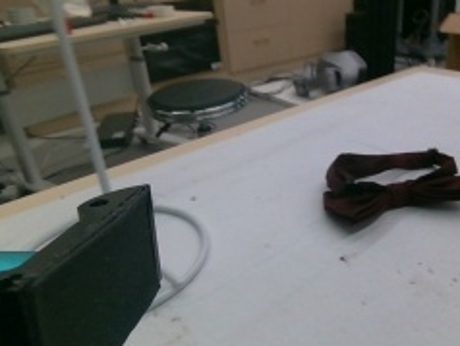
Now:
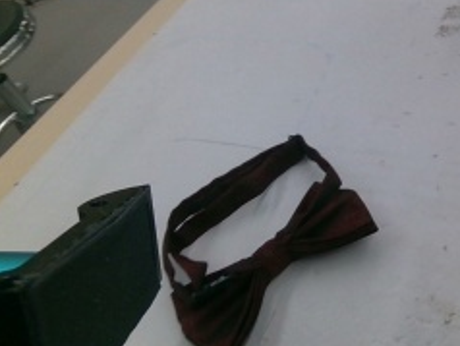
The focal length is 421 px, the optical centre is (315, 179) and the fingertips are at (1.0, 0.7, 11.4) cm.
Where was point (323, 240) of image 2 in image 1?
[438, 190]
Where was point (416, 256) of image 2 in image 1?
out of view
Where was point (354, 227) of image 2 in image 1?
out of view
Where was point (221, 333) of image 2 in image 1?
[351, 211]
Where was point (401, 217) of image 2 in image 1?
out of view
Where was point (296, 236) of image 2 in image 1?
[419, 185]
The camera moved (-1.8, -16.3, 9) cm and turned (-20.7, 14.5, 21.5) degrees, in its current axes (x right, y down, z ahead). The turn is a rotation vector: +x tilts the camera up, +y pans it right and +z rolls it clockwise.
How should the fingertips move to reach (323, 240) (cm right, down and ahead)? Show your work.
In image 1: (438, 190)
Lens distortion: small
Corrected for the turn = (438, 190) rotated by (20.7, -14.5, -21.5) degrees = (300, 9)
Shift in y = 9 - 240 = -231 px
Pixels from centre = 9 - 179 = -170 px
Depth = (focal length · move down - pixels from centre · move ahead) / shift = (421 · (-16.3) - (-170) · 9) / (-231) = (-6862.3 - (-1530)) / (-231) = -5332.3 / (-231) = 23.1 cm
Right of the camera = (x - centre x) · depth / focal length = (323 - 315) · 23.1 / 421 = 0.4 cm
Down from the camera = (y - centre y) · depth / focal length = (240 - 179) · 23.1 / 421 = 3.3 cm
From the fingertips = (right, down, depth) - fingertips = (0.4, 3.3, 23.1) - (1.0, 0.7, 11.4) = (-0.6, 2.6, 11.7) cm
Between the fingers? no
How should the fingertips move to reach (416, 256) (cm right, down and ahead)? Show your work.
In image 1: out of view, so can't triangulate
Depth by eye ≈ 23.8 cm
Right of the camera = (x - centre x) · depth / focal length = (416 - 315) · 23.8 / 421 = 5.7 cm
Down from the camera = (y - centre y) · depth / focal length = (256 - 179) · 23.8 / 421 = 4.4 cm
From the fingertips = (right, down, depth) - fingertips = (5.7, 4.4, 23.8) - (1.0, 0.7, 11.4) = (4.7, 3.7, 12.4) cm
Between the fingers? no
